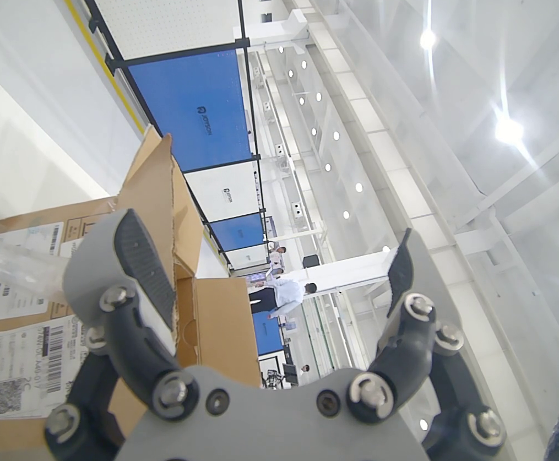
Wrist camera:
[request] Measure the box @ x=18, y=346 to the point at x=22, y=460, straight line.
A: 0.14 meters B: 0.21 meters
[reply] A
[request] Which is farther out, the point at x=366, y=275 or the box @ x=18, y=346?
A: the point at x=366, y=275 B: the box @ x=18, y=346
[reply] A
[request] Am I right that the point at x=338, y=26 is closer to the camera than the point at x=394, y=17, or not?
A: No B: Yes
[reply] A
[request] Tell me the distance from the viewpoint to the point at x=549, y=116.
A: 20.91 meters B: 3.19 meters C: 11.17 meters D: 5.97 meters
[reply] B
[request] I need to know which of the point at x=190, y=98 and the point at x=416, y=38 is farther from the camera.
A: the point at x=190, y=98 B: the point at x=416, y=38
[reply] B
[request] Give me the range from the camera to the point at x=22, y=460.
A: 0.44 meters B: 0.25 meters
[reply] B
